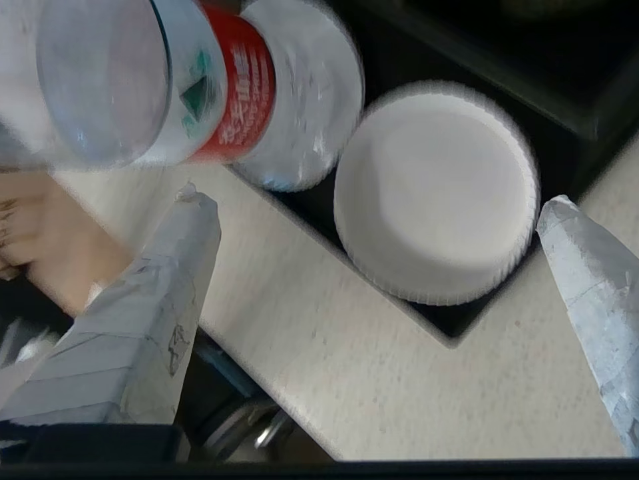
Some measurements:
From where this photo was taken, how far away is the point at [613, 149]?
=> ~17.6 centimetres
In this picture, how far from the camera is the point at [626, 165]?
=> ~17.2 centimetres
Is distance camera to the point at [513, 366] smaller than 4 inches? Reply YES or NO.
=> NO
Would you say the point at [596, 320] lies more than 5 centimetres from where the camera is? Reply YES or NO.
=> YES
